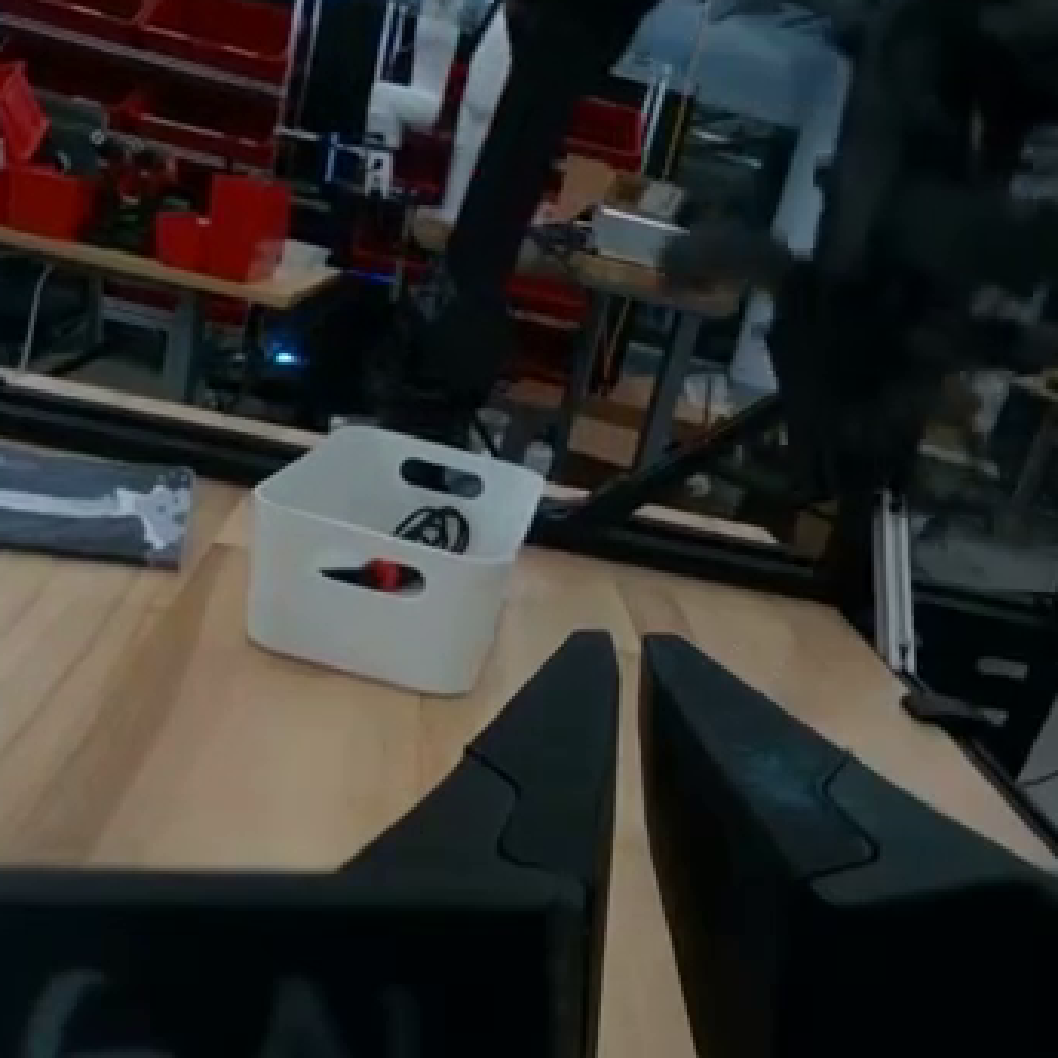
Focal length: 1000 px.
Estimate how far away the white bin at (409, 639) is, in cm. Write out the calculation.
Real size ≈ 13.1 cm
Edge pixels: (254, 520), (503, 588)
Size in pixels = √((503 - 254)² + (588 - 520)²) = 258 px
Depth = focal length × real size / size in pixels = 1000 × 13.1 / 258 = 50.8 cm
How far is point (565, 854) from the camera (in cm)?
6.1
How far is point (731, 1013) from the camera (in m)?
0.075
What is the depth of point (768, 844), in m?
0.065
